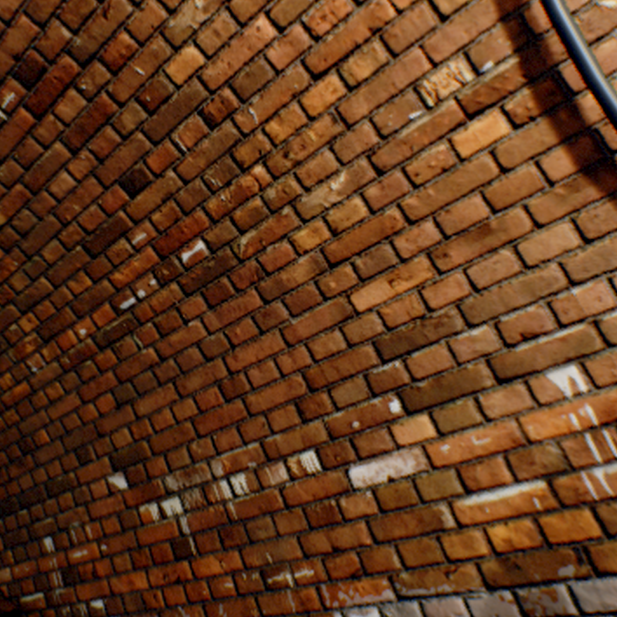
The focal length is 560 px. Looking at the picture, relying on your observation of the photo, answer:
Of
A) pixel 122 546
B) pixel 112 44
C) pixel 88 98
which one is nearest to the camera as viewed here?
pixel 112 44

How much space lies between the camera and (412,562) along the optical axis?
2.03 m

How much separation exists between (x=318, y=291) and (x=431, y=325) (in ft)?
1.33

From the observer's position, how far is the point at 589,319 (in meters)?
1.72

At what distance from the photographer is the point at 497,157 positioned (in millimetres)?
1722

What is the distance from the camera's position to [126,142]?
2012 millimetres

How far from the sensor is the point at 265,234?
2063 millimetres

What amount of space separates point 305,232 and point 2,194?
4.49 feet

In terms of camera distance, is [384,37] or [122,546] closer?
[384,37]

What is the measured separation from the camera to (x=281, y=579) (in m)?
2.30

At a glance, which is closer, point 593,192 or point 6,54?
point 593,192

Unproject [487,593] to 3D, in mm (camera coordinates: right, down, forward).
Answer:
(524, 870, 1918)

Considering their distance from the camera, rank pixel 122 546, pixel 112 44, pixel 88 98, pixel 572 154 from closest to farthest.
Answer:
1. pixel 572 154
2. pixel 112 44
3. pixel 88 98
4. pixel 122 546

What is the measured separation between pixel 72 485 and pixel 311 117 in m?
2.33

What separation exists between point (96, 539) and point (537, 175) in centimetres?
264

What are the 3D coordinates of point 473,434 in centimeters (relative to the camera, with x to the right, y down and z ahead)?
(49, 39, 191)

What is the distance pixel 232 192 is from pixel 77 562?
7.40ft

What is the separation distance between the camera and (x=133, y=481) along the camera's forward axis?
2691 millimetres

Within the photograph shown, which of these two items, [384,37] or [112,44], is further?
[112,44]

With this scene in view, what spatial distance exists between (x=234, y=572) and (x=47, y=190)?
1.80m

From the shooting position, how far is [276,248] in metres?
2.07

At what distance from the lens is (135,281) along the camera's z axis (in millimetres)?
2350

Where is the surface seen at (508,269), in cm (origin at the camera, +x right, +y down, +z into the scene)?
(57, -13, 179)
